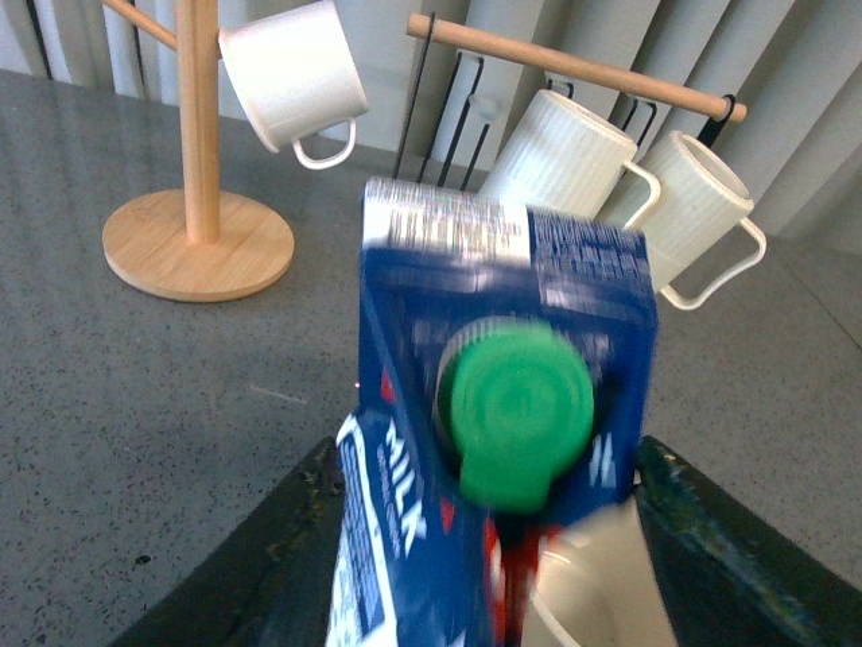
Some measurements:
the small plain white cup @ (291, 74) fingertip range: 27.1 cm.
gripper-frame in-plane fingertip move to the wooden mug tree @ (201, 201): Left: 16.5 cm, down: 3.6 cm.
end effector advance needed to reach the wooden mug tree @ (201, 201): 28.2 cm.
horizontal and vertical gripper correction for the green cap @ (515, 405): Right: 0.5 cm, up: 1.3 cm.
